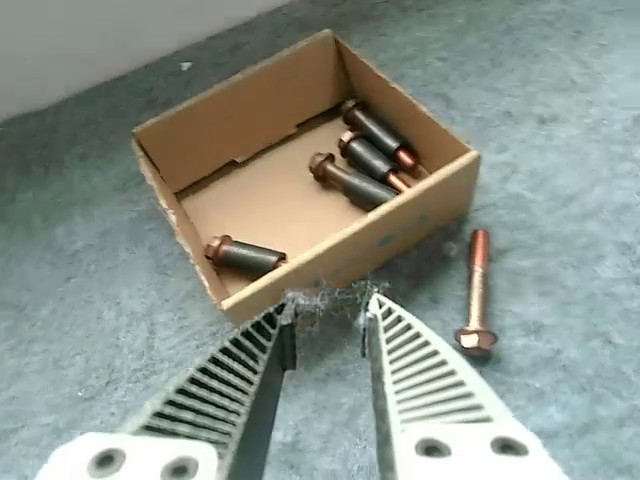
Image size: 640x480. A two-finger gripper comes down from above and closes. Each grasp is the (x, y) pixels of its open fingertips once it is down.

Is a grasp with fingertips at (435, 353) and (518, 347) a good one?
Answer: Yes

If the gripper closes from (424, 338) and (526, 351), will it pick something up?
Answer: Yes

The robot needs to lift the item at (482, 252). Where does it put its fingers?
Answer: [[445, 288], [509, 292]]

